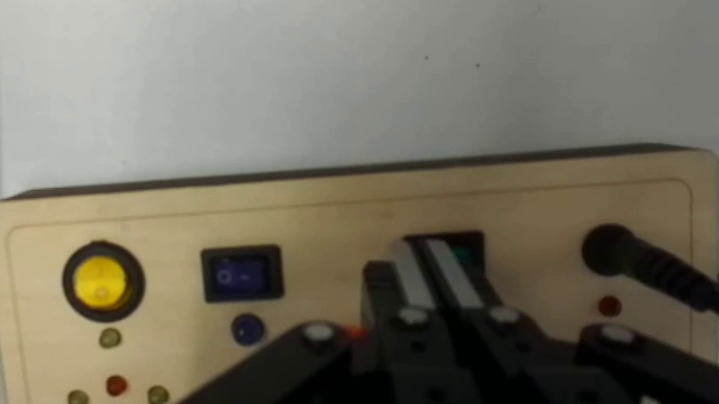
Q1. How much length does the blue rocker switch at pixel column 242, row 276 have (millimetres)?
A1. 21 millimetres

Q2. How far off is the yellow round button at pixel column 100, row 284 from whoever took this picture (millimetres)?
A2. 176 millimetres

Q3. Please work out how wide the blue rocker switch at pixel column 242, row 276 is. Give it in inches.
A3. 0.6 inches

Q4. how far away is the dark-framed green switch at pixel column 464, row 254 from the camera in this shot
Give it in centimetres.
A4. 16.9 centimetres

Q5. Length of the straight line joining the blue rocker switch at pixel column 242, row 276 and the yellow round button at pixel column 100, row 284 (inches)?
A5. 1.5 inches

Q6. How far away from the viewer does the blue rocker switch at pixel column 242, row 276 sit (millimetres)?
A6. 173 millimetres

